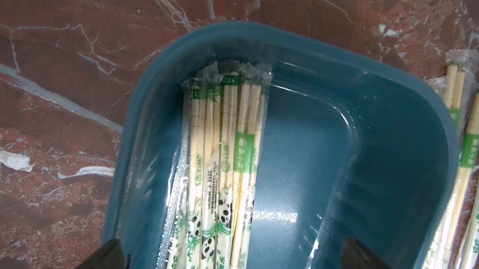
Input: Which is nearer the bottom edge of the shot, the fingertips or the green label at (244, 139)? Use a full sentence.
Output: The fingertips are nearer the bottom of the shot than the green label at (244, 139).
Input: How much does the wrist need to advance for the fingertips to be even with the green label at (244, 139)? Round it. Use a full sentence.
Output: Moving straight along its axis, the tool tip reaches the level of the green label at (244, 139) after 7cm.
